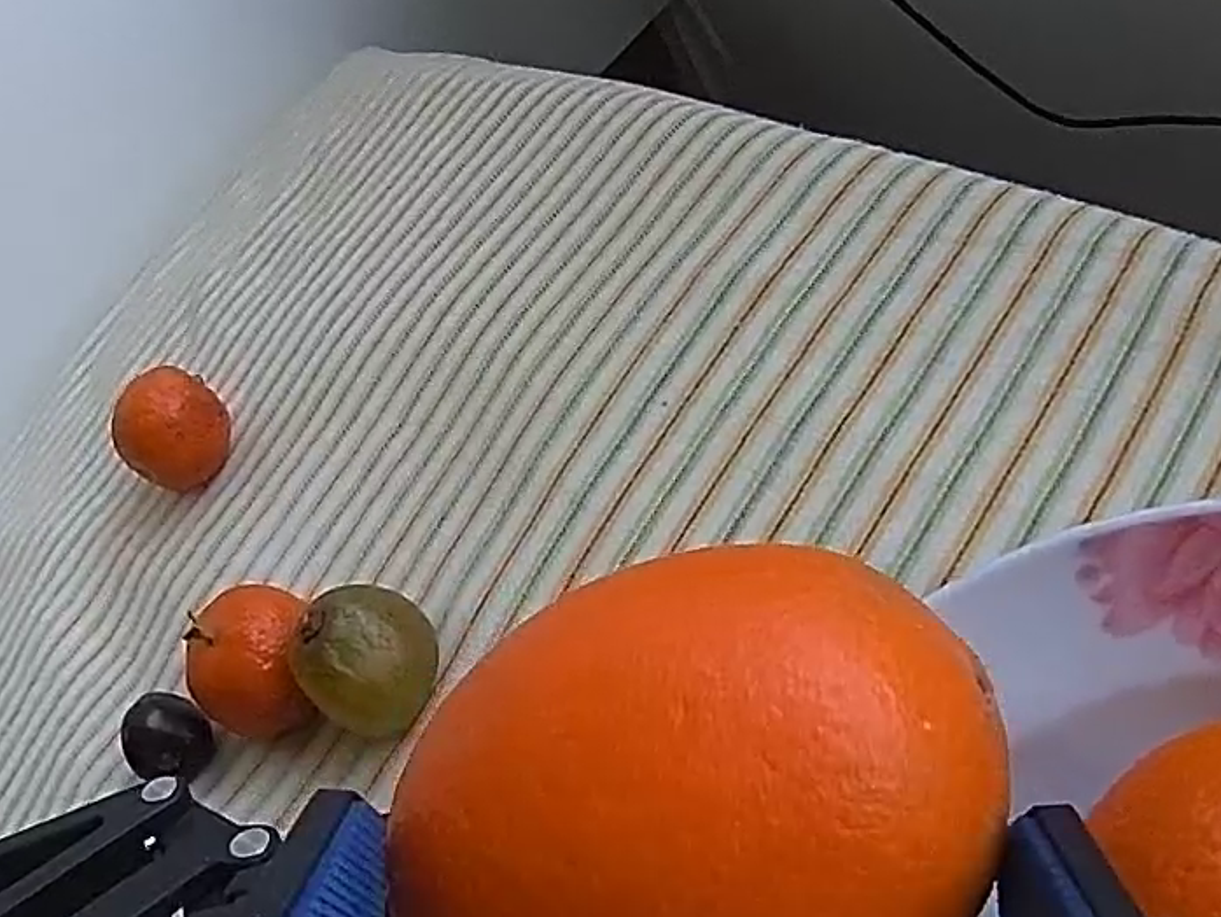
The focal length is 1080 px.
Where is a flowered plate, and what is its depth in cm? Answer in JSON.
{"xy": [1113, 637], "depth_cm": 16.2}
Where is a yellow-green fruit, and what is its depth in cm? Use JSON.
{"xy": [366, 653], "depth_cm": 22.7}
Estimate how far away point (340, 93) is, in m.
0.412
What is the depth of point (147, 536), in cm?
32.0
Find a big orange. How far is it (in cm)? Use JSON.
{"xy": [695, 819], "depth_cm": 10.0}
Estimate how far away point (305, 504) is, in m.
0.294
